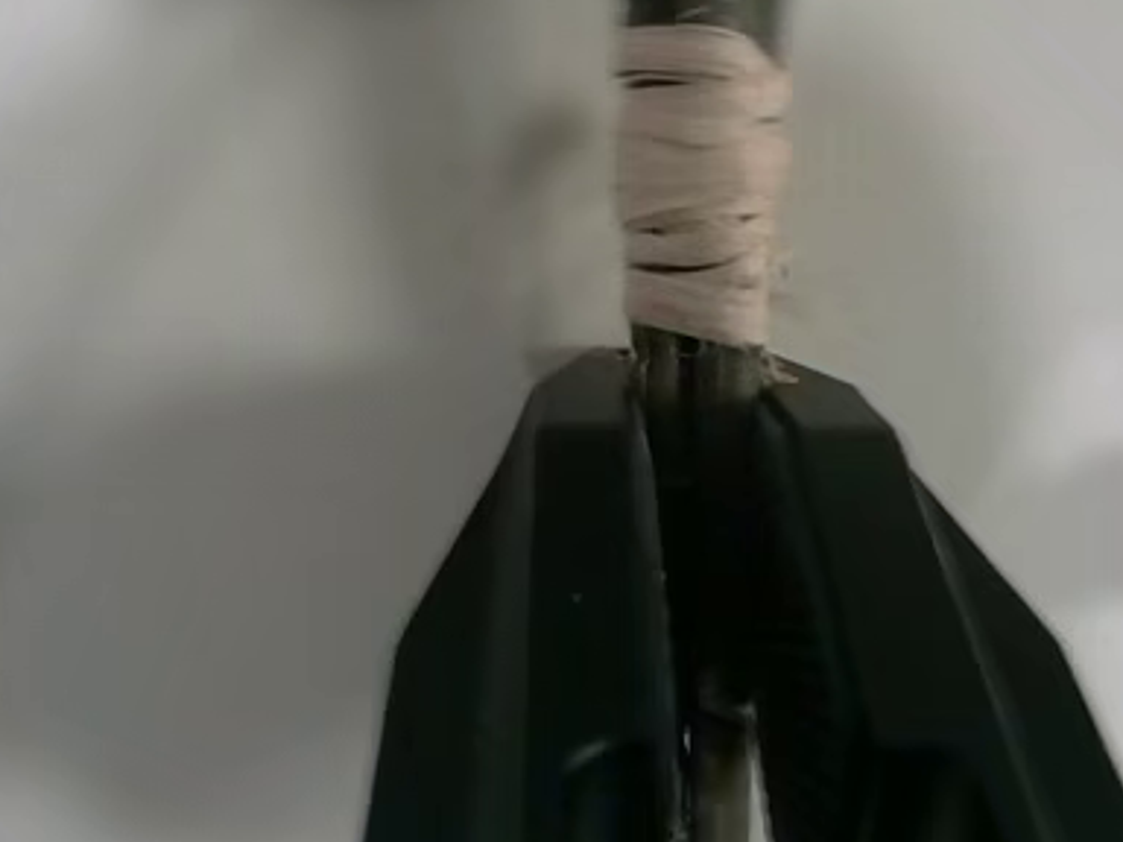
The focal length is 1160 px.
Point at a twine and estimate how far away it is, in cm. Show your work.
Position in the image: (694, 217)
Edges: (697, 336), (707, 23)
Size in pixels = sqrt((707 - 697)**2 + (336 - 23)**2) = 313 px
True size ~ 2.3 cm
Depth = focal length * true size / size in pixels = 1160 * 2.3 / 313 = 8.5 cm
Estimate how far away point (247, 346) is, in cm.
12.0
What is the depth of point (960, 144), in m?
0.121
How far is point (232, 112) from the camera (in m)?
0.121
